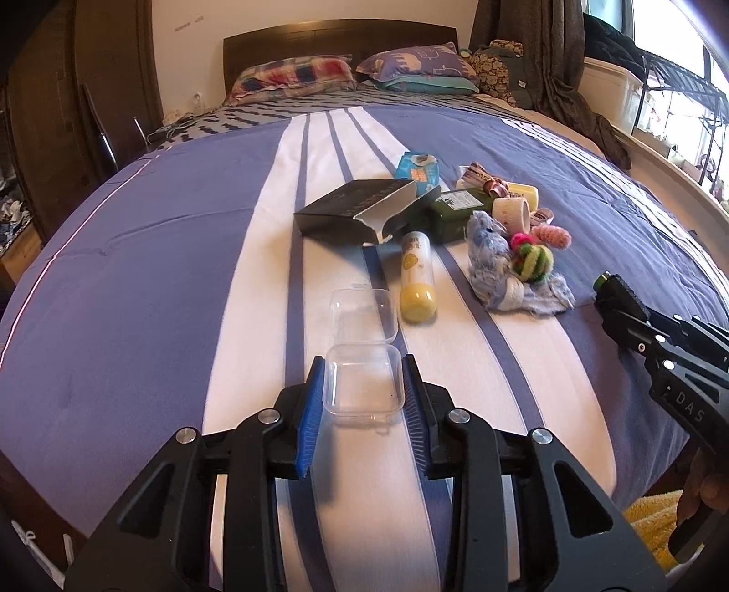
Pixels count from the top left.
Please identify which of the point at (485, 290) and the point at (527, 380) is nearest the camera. The point at (527, 380).
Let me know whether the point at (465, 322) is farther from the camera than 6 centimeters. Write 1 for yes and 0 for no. 1
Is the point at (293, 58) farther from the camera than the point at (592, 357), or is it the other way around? The point at (293, 58).
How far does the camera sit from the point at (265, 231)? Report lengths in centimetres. ~22.2 centimeters.
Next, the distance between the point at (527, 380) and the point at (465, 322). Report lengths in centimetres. ~4.7 centimeters.
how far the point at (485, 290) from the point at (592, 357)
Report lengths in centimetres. ~8.0 centimeters.
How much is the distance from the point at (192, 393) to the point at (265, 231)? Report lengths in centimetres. ~14.6 centimeters.
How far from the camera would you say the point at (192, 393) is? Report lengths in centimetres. ~12.1 centimeters.
